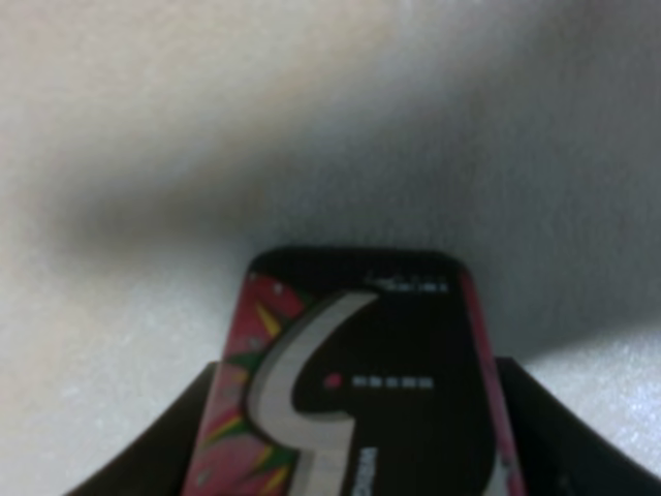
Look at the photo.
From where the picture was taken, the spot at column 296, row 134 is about 10.6 cm away.
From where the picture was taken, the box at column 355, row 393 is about 9.0 cm away.
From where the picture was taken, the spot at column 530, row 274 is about 12.4 cm away.
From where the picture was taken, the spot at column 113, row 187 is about 11.0 cm away.
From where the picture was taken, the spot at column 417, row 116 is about 10.4 cm away.
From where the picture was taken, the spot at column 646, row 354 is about 13.6 cm away.
